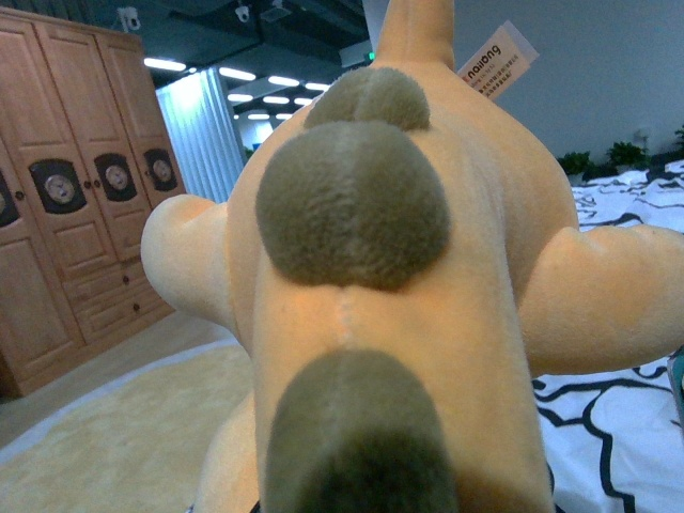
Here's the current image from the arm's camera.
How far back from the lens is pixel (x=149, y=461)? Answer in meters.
Its depth is about 1.395 meters.
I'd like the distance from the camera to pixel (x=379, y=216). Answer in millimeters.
I'd say 64 millimeters.
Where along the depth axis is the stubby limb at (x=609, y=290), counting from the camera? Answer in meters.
About 0.108 meters from the camera.
